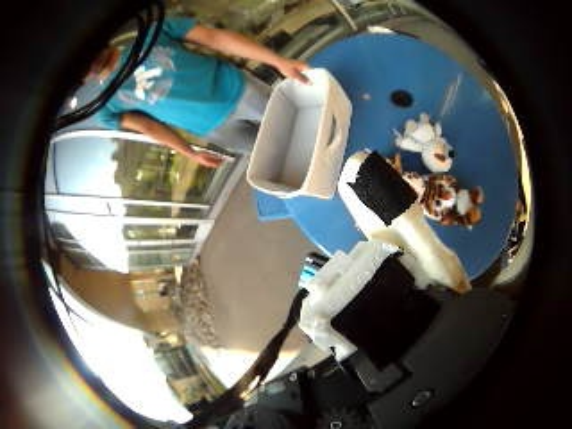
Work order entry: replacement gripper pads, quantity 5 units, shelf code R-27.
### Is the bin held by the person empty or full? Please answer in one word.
Empty

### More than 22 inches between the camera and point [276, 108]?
no

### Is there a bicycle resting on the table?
No, there is no bicycle on the table.

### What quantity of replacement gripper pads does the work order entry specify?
The work order entry specifies 5 units.

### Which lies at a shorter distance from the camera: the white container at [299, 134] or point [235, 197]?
the white container at [299, 134]

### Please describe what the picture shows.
A fisheye view shows a robotic gripper near a blue table with two plush toys, while a person in a teal shirt holds a light-coloured bin at its edge.

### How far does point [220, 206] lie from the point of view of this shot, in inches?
96.2 inches

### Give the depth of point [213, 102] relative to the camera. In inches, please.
15.1 inches

